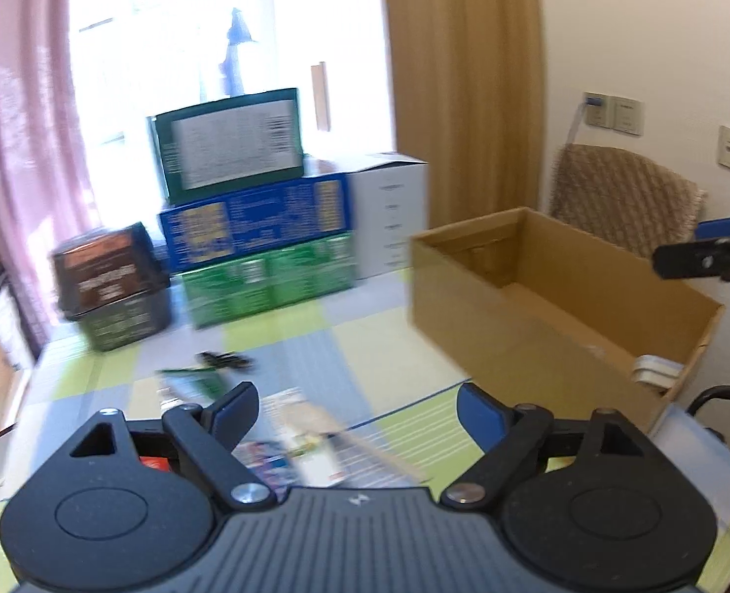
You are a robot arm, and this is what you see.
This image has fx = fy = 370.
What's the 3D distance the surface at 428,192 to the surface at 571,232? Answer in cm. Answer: Around 42.1 centimetres.
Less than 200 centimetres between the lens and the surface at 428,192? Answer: Yes.
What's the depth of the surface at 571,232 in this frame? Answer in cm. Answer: Around 43.7 centimetres.
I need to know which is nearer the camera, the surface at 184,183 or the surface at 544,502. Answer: The surface at 544,502.
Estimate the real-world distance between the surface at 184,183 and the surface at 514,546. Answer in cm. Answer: Around 48.8 centimetres.
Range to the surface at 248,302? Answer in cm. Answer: Around 52.3 centimetres.
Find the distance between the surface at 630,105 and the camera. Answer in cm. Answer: Around 60.7 centimetres.
